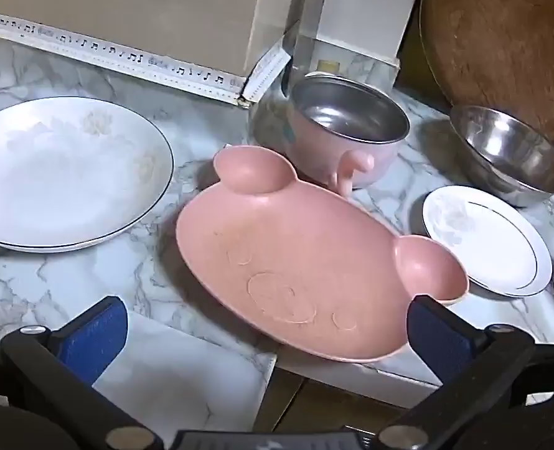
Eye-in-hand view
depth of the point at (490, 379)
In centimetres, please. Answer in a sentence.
Relative to the camera, the point at (490, 379) sits at a depth of 8 centimetres.
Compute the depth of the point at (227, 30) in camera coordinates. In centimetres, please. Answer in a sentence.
Looking through the camera, the point at (227, 30) is about 41 centimetres away.
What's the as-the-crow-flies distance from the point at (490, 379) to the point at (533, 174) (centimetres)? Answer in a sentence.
The segment joining the point at (490, 379) and the point at (533, 174) has a length of 57 centimetres.
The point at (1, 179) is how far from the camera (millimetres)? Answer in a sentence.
The point at (1, 179) lies at roughly 374 millimetres from the camera.
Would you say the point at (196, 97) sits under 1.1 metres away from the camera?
Yes
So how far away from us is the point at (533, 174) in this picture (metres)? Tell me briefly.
The point at (533, 174) sits 0.56 metres from the camera.
